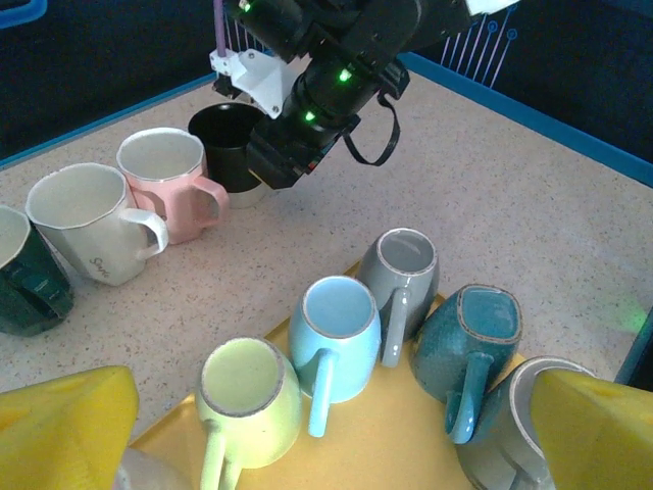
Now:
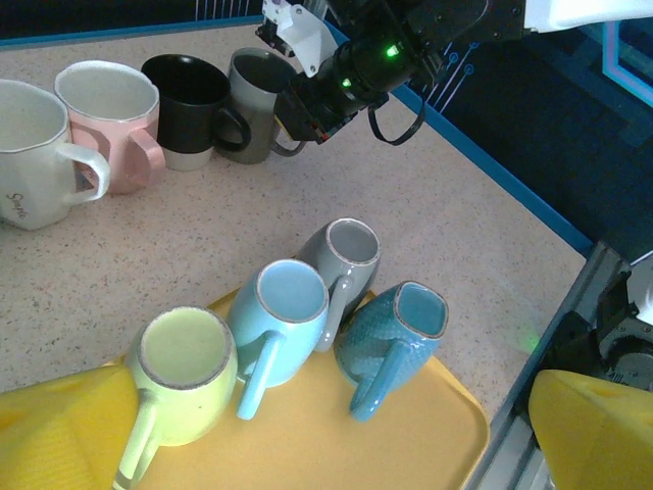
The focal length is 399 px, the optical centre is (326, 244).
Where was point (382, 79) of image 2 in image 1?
moved
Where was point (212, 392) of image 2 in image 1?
[272, 416]
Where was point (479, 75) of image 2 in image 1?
[524, 36]
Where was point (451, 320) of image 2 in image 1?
[530, 310]
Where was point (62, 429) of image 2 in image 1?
on the gripper
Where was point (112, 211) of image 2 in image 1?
[180, 256]
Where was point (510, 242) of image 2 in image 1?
[593, 210]
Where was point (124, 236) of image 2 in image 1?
[193, 277]
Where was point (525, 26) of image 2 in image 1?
moved
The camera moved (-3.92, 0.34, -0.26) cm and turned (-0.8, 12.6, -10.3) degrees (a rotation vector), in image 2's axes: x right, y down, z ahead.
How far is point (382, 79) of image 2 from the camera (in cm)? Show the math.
In image 1: it moved, so can't triangulate
Estimated depth ≈ 33.4 cm
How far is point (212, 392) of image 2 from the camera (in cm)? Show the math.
In image 1: (272, 416)
Lens distortion: small
Corrected for the turn = (272, 416) rotated by (0.8, -12.6, 10.3) degrees = (147, 399)
Parallax in x = 147 - 212 = -65 px
Pixels from centre = 147 - 326 = -179 px
Depth = (focal length · move right - pixels from centre · move ahead) / parallax = (399 · (-3.92) - (-179) · (-0.26)) / (-65) = (-1564.08 - 46.54) / (-65) = -1610.62 / (-65) = 24.8 cm
